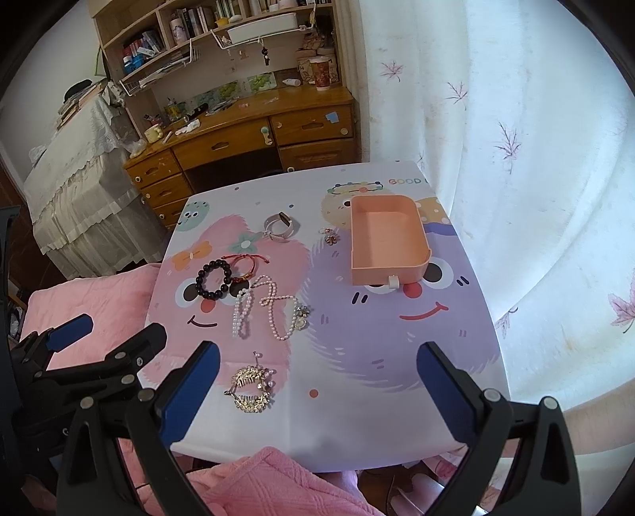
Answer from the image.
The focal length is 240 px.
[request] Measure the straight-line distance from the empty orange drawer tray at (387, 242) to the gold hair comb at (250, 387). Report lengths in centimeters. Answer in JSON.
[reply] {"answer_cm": 34.5}
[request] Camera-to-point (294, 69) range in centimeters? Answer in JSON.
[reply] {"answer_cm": 100.4}
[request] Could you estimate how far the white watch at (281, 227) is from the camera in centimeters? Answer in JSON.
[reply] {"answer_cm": 50.5}
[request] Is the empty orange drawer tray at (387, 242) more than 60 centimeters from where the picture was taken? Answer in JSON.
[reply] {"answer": false}
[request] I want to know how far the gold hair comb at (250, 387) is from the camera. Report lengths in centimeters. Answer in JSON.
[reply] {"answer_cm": 33.3}
